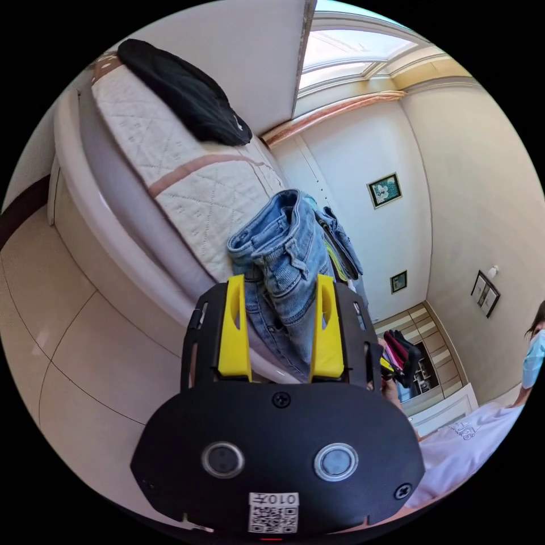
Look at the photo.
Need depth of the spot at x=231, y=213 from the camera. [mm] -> Close to 178 mm.
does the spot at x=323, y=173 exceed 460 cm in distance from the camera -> nope
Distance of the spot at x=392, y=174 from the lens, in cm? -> The camera is 197.2 cm from the spot at x=392, y=174.
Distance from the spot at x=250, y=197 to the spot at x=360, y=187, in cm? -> I'd say 291.5 cm.
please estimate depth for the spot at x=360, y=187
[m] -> The camera is 2.252 m from the spot at x=360, y=187.
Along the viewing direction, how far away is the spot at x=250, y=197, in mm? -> Approximately 223 mm.
